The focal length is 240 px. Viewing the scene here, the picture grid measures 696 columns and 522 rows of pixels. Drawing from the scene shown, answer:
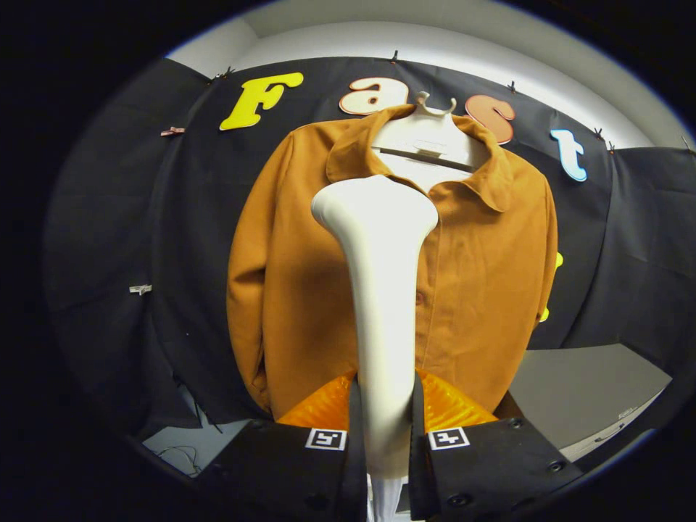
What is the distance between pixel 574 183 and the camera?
533 millimetres

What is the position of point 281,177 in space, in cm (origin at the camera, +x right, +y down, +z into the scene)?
(-8.2, -11.2, 26.0)

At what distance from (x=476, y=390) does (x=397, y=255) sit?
0.278m

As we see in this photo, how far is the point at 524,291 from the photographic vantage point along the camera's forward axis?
231mm

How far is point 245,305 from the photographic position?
0.265 m

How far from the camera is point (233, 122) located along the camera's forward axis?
63.6 cm

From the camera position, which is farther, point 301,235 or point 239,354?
point 239,354

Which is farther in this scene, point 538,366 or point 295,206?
point 538,366

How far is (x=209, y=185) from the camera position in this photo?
0.655 metres

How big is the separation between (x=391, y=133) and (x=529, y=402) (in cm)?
46.3

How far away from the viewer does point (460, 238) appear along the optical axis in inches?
9.67

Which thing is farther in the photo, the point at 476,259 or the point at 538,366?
the point at 538,366

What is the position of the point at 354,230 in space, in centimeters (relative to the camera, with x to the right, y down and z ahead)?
(0.3, -1.8, 12.0)

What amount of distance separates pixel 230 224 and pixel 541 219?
0.750 meters

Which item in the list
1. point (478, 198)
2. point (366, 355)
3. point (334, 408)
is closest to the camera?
point (334, 408)

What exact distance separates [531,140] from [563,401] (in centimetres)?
89.6

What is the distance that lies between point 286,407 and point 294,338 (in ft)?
0.431

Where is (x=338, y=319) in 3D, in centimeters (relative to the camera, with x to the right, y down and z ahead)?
(-1.2, 7.5, 25.9)

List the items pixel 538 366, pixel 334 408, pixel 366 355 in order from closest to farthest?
pixel 334 408 < pixel 366 355 < pixel 538 366

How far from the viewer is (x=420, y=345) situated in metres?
0.251

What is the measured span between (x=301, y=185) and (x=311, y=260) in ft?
0.324

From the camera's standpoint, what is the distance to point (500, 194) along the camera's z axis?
225 mm

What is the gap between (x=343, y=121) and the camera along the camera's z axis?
27.5cm
